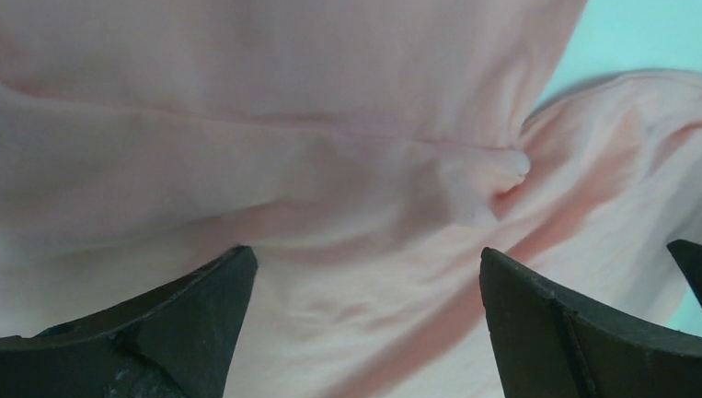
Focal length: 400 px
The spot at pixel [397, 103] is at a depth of 15.5cm.
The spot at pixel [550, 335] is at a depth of 8.7cm.
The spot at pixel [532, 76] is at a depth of 17.9cm.
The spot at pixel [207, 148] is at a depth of 13.2cm.
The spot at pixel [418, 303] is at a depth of 21.5cm.
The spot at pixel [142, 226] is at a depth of 13.3cm.
